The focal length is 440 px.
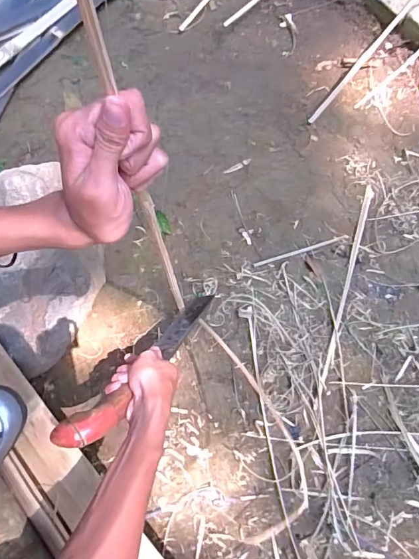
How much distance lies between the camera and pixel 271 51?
0.94 metres

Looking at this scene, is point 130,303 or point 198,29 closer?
point 130,303

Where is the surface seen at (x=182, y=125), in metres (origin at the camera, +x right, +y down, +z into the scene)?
(-0.054, -0.317, 0.896)

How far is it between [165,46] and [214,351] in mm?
664

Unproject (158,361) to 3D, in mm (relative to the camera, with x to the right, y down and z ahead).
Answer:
(-59, 95, 515)

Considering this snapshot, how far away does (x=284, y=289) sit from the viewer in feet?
2.69

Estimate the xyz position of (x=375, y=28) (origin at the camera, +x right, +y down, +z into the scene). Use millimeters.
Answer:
(360, -544, 934)

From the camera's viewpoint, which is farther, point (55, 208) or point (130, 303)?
point (130, 303)

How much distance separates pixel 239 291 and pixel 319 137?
0.37 m

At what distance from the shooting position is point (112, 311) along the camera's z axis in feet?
2.60

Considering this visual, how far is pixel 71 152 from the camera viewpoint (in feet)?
0.87

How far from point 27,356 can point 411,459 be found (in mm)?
636

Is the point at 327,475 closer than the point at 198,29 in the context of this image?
Yes

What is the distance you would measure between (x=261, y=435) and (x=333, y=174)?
0.52 metres

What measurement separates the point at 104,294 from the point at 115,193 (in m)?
0.55

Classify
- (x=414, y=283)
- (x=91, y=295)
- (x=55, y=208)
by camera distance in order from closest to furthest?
(x=55, y=208), (x=91, y=295), (x=414, y=283)

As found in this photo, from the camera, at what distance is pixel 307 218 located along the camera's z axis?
85.8 centimetres

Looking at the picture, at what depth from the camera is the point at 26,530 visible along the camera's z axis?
534mm

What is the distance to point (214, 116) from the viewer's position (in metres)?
0.90

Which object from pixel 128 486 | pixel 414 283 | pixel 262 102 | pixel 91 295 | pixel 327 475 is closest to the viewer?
pixel 128 486

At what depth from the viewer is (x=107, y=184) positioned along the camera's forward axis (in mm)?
269

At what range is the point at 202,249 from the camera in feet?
2.72

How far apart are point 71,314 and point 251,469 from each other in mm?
392
